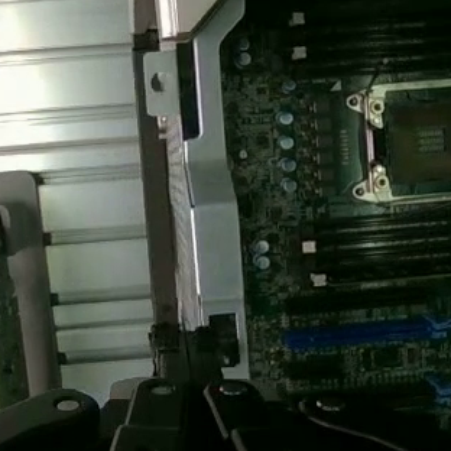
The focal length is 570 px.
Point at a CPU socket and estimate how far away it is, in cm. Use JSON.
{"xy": [430, 133], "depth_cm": 35.2}
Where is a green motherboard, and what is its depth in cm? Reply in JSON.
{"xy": [432, 275], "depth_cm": 35.3}
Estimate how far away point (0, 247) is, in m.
0.327
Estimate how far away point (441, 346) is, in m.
0.357
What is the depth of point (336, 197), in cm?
35.3
